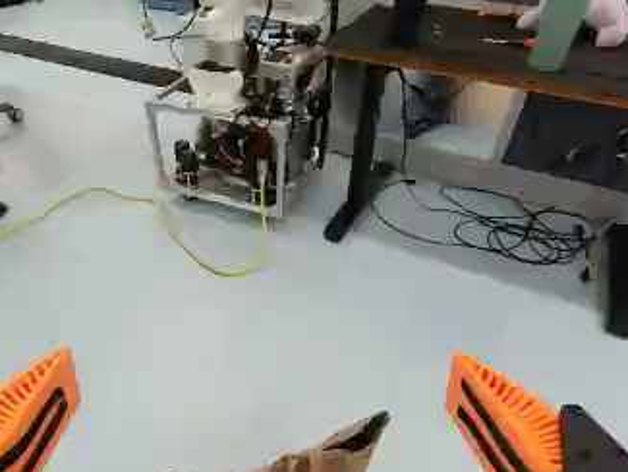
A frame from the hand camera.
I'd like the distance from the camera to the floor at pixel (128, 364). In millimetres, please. I'd estimate 1119 mm.
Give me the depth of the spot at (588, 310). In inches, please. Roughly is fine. Roughly 56 in from the viewpoint.
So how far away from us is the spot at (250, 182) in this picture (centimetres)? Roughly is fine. Somewhere near 160 cm.
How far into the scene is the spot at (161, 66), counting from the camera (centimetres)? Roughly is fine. The depth is 285 cm.
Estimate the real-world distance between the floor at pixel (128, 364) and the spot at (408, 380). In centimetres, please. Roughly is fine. 71 cm
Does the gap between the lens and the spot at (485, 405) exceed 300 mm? No
